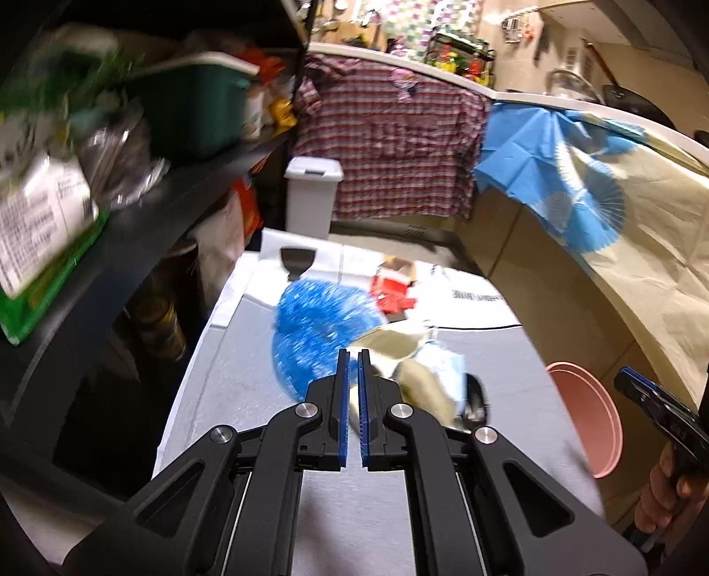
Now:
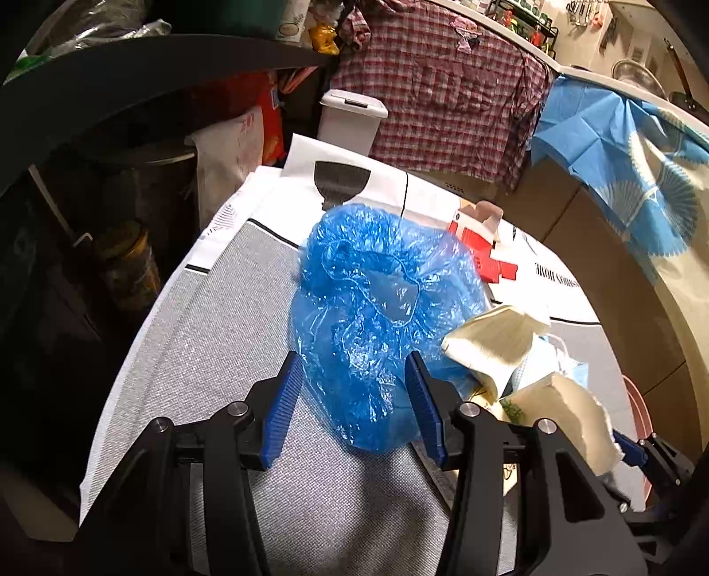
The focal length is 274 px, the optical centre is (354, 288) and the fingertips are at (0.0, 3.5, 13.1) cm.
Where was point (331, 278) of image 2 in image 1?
[292, 325]
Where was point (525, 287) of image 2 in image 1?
[441, 310]
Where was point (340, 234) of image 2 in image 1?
[295, 299]
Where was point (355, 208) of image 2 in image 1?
[304, 281]
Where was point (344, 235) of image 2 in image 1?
[297, 299]
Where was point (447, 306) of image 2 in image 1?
[356, 332]
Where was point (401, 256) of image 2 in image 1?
[330, 307]
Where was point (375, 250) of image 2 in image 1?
[315, 306]
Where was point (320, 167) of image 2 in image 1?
[283, 252]
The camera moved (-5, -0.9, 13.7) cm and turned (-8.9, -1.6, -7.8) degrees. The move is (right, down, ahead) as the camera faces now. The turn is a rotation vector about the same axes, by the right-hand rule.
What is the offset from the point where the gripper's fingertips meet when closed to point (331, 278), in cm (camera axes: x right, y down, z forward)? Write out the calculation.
Same point in image 1: (292, 325)
Lens distortion: too large to triangulate
Depth by eye ≈ 15.6 cm
Right of the camera = (x − centre x) × depth ÷ focal length = (331 − 354) × 15.6 ÷ 274 = -1.3 cm
Down from the camera = (y − centre y) × depth ÷ focal length = (278 − 288) × 15.6 ÷ 274 = -0.6 cm
Offset = (right, down, depth) − fingertips = (-1.3, -0.6, 15.6) − (0.0, 3.5, 13.1) = (-1.3, -4.1, 2.5) cm
Between the fingers? no
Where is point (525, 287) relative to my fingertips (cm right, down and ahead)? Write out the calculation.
Same point in image 1: (441, 310)
Lens distortion: too large to triangulate
Depth by eye ≈ 26.0 cm
Right of the camera ≈ 18.9 cm
Down from the camera ≈ -0.2 cm
Offset = (right, down, depth) − fingertips = (18.9, -0.2, 26.0) − (0.0, 3.5, 13.1) = (18.9, -3.7, 12.9) cm
Between the fingers? no
